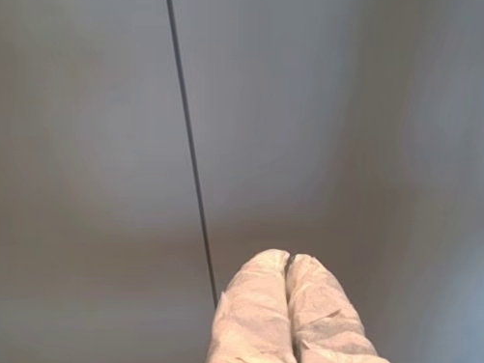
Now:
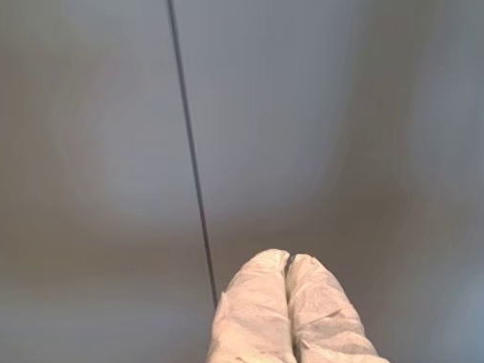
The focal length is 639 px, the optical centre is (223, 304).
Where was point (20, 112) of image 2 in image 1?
[37, 161]
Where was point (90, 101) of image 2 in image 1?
[102, 150]
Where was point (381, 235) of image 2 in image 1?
[376, 266]
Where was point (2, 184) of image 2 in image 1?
[19, 225]
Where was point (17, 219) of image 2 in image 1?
[32, 256]
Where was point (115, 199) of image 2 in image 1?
[124, 236]
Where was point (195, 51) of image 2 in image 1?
[201, 105]
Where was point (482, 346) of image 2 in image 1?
out of view
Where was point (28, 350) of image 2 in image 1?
out of view
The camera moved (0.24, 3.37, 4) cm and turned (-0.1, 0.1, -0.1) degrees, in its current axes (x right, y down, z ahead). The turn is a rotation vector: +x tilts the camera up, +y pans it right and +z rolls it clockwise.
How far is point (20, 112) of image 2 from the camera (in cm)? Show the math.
Same point in image 1: (37, 161)
Lens distortion: small
With the camera's turn undone = (37, 161) rotated by (0.1, -0.1, 0.1) degrees = (36, 159)
Disparity in y = 159 − 112 = 47 px
Pixels from centre = 159 − 304 = -145 px
Depth = (focal length × move down − pixels from centre × move ahead) ÷ disparity = (639 × 3.37 − (-145) × 4) ÷ 47 = (2153.43 − (-580)) ÷ 47 = 2733.43 ÷ 47 = 58.2 cm
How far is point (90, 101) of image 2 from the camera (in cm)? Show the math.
Same point in image 1: (102, 150)
Lens distortion: small
With the camera's turn undone = (102, 150) rotated by (0.1, -0.1, 0.1) degrees = (101, 149)
Disparity in y = 149 − 101 = 48 px
Pixels from centre = 149 − 304 = -155 px
Depth = (focal length × move down − pixels from centre × move ahead) ÷ disparity = (639 × 3.37 − (-155) × 4) ÷ 48 = (2153.43 − (-620)) ÷ 48 = 2773.43 ÷ 48 = 57.8 cm
